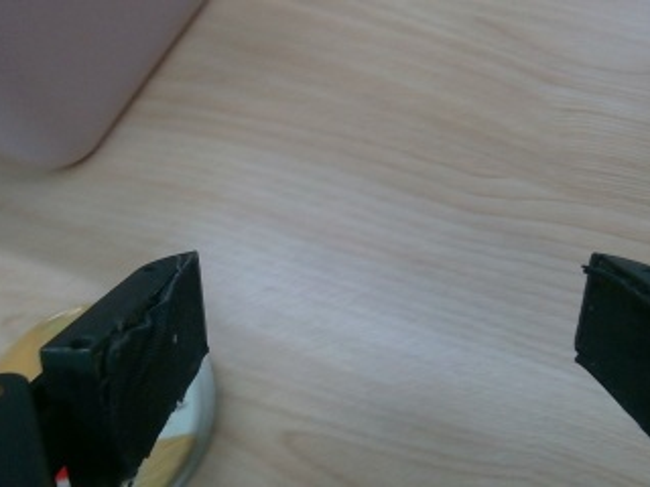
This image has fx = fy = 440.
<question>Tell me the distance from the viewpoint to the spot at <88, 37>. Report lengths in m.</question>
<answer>0.18</answer>
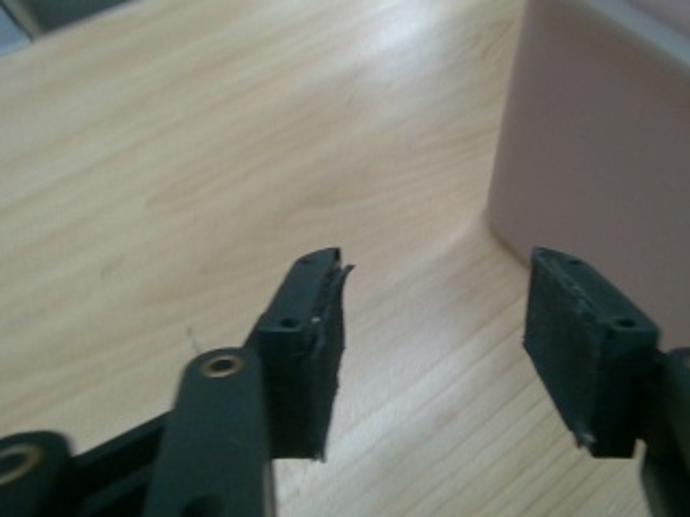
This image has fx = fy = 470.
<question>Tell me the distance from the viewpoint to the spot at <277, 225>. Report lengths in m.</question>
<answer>0.24</answer>
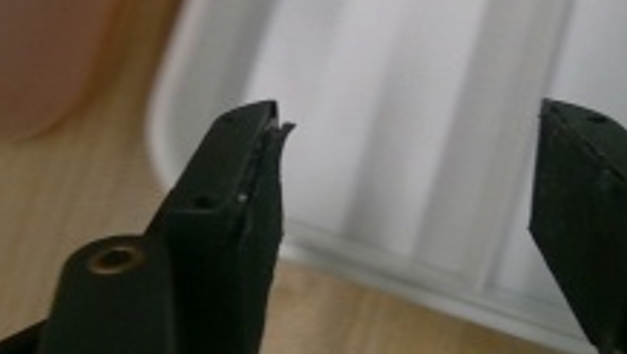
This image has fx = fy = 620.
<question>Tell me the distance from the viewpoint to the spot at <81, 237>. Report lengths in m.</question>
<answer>0.17</answer>
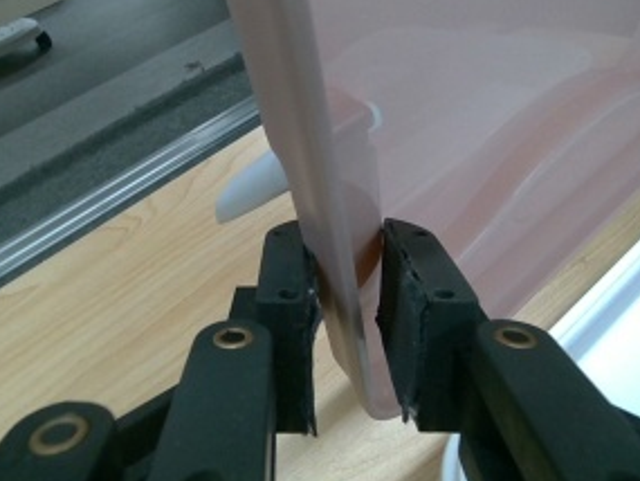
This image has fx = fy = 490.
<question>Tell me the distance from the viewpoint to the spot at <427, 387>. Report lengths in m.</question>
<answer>0.08</answer>
